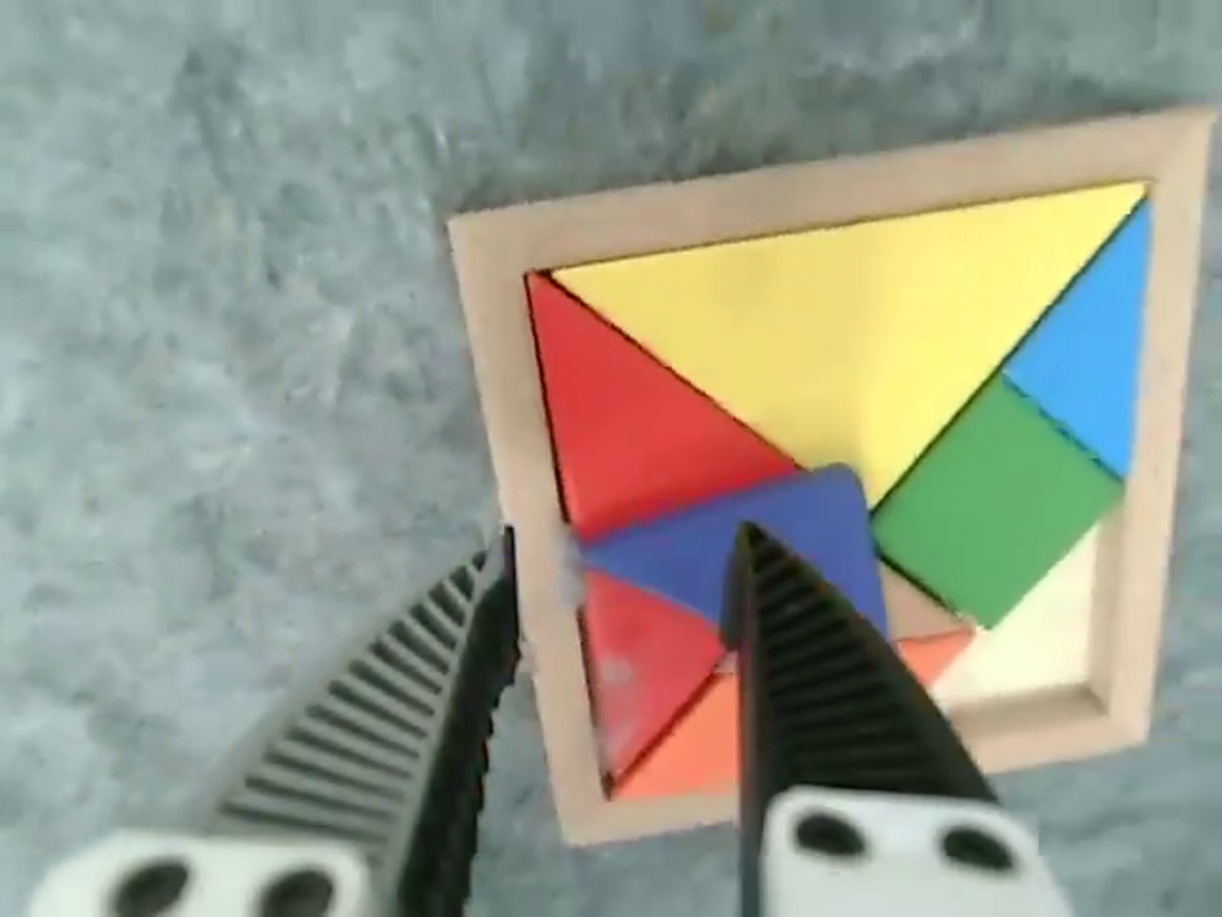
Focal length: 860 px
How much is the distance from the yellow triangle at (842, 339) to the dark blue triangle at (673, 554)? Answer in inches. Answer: 1.9 in
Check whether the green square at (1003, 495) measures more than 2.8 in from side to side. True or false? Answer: false
